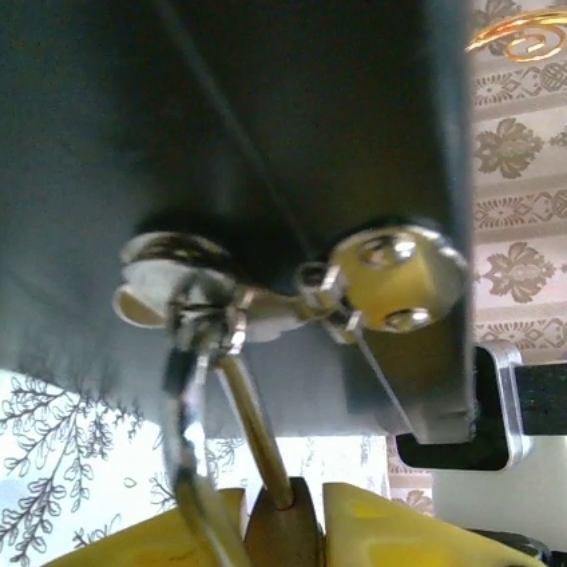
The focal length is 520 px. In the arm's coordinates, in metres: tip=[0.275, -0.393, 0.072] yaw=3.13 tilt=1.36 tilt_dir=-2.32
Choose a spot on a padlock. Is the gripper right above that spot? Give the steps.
Padlock: at (285, 555)
Spot straight below the gripper: (47, 515)
Error right in the image ≈ -0.014 m (measured parallel to the ground, though from here the point appears right of the landing spot)
Error up in the image ≈ -0.006 m
Image right, in the arm's axes = (cos(yaw), sin(yaw)) = (cos(3.13), sin(3.13)) = (-1.000, 0.012)
Image up, in the arm's axes = (-sin(yaw), cos(yaw)) = (-0.012, -1.000)
Move = error right × image right + error up × image up = -0.014 × (-1.000, 0.012) + (-0.006) × (-0.012, -1.000) = (0.014, 0.006) m
New position = tip + move = (0.275, -0.393) + (0.014, 0.006) = (0.289, -0.387) m
Length of the move = √(0.014² + 0.006²) = 0.015 m
Lined up (within 0.02 m)? 0.015 < 0.02, so yes
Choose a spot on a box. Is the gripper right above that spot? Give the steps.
Box: at (111, 134)
Spot straight below the gripper: (47, 515)
Error right in the image ≈ -0.065 m (measured parallel to the ground, though from here the point appears right of the landing spot)
Error up in the image ≈ 0.031 m
Image right, in the arm's axes = (cos(yaw), sin(yaw)) = (cos(3.13), sin(3.13)) = (-1.000, 0.012)
Image up, in the arm's axes = (-sin(yaw), cos(yaw)) = (-0.012, -1.000)
Move = error right × image right + error up × image up = -0.065 × (-1.000, 0.012) + 0.031 × (-0.012, -1.000) = (0.065, -0.032) m
New position = tip + move = (0.275, -0.393) + (0.065, -0.032) = (0.340, -0.425) m
Length of the move = √(0.065² + (-0.032)²) = 0.072 m
Lined up (within 0.02 m)? 0.072 ≥ 0.02, so no
